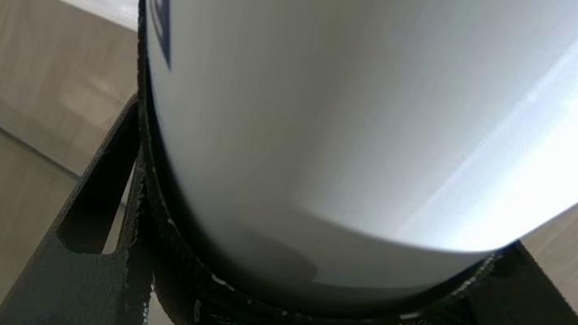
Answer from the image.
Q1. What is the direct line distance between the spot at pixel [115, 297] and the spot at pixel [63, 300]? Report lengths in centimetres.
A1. Around 0.7 cm, point to point.

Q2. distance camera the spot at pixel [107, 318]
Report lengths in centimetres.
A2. It's about 6.9 cm away.

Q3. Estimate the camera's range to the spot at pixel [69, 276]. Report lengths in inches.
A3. 2.9 in or so.

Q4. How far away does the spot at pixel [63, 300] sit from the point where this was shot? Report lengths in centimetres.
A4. 7.0 cm or so.

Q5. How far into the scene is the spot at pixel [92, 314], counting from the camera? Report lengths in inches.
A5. Estimated at 2.7 in.

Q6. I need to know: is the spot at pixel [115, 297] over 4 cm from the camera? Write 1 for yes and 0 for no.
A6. 1

